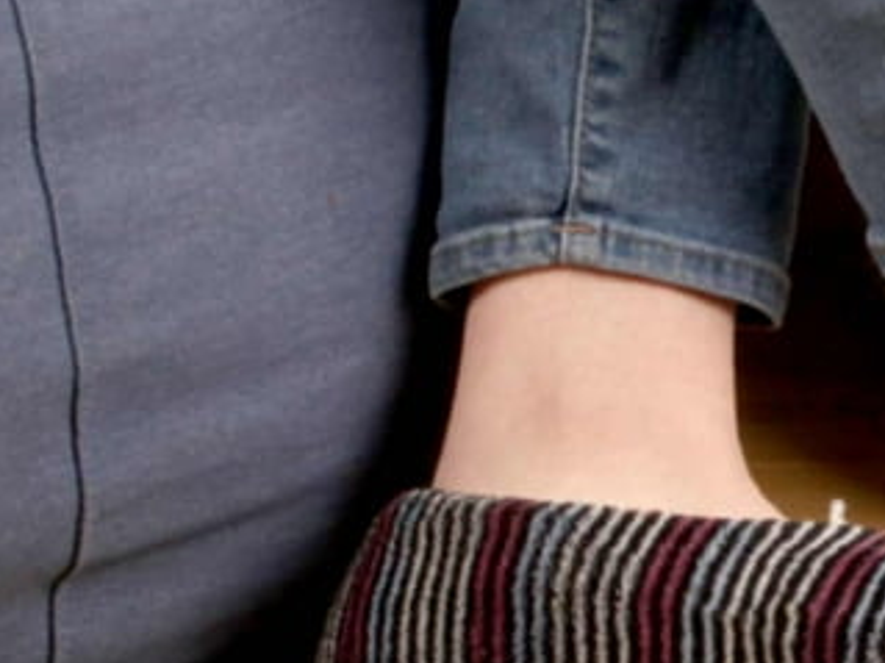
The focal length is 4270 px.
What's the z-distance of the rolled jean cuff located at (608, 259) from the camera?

About 114.9 centimetres

